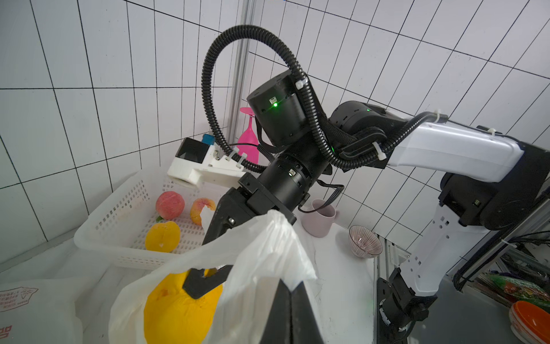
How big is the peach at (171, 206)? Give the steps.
Physical size ≈ 6.9 cm
Edge pixels: (160, 195), (179, 214)
Apparent size = √((179 − 160)² + (214 − 195)²) = 27 px
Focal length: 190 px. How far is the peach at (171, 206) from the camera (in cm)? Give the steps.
Distance = focal length × physical size / apparent size = 190 × 6.9 / 27 = 48.6 cm
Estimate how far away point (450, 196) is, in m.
0.343
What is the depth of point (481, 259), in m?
0.595
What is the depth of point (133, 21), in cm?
41.3
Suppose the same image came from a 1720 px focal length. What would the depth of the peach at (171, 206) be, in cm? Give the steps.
Distance = focal length × physical size / apparent size = 1720 × 6.9 / 27 = 439.6 cm
